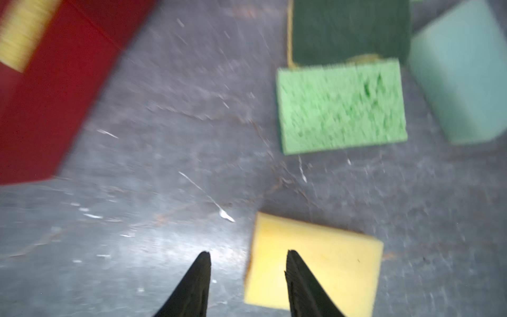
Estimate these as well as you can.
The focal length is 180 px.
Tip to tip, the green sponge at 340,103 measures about 11.5 centimetres.
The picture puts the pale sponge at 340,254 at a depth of 15.5 centimetres.
